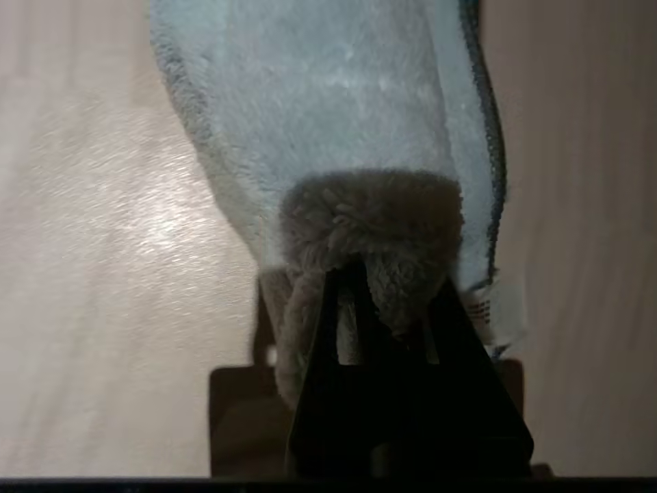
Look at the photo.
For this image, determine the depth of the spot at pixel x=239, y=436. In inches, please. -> 6.2 in
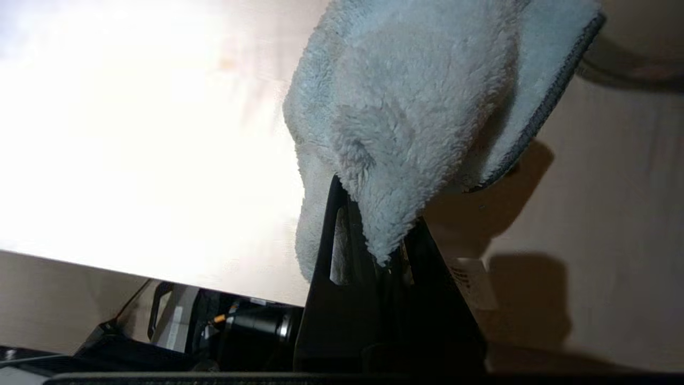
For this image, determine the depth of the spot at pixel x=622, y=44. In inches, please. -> 9.9 in
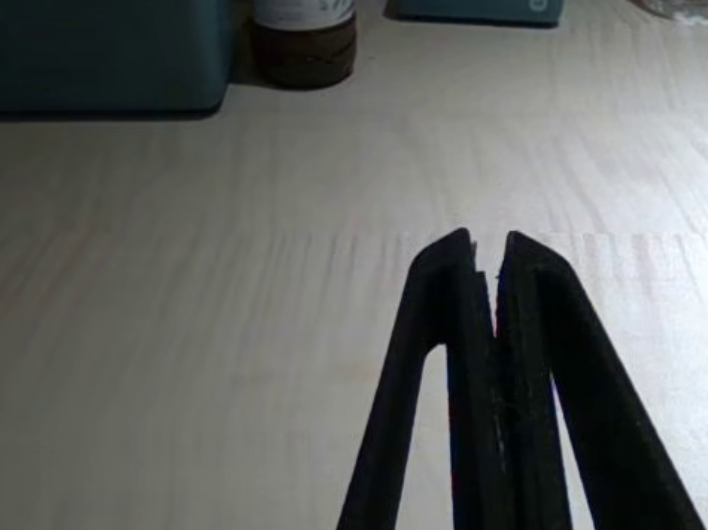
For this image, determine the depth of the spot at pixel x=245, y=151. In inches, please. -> 20.8 in
